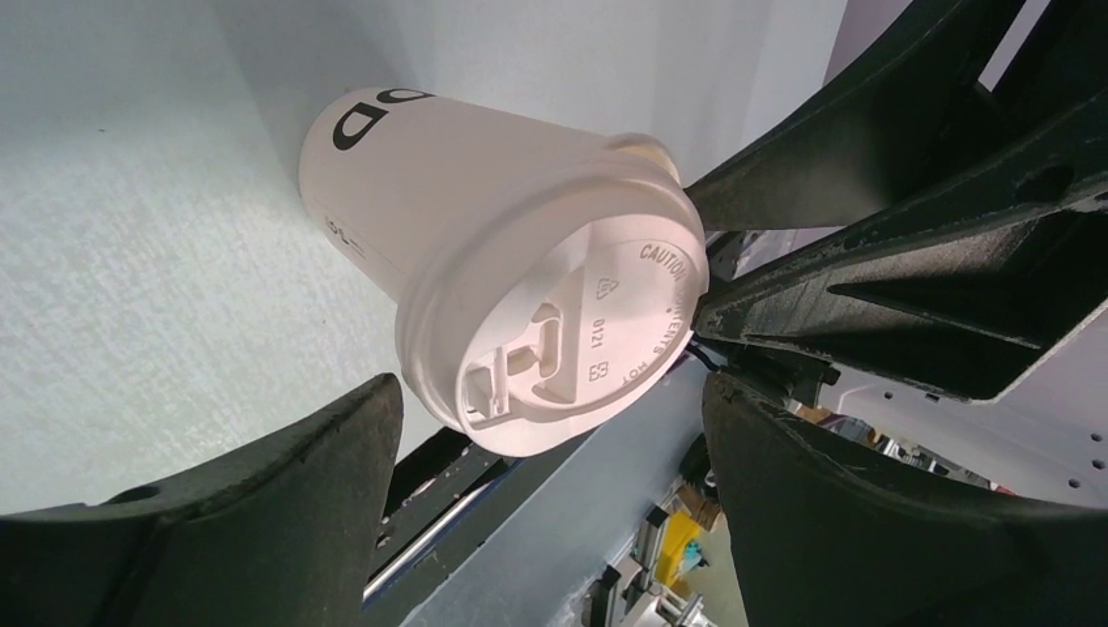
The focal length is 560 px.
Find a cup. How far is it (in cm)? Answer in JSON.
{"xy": [518, 221], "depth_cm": 12.0}
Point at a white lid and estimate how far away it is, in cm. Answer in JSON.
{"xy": [544, 316], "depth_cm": 13.5}
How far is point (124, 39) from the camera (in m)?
0.142
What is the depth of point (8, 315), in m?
0.150
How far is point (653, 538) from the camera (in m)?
0.861
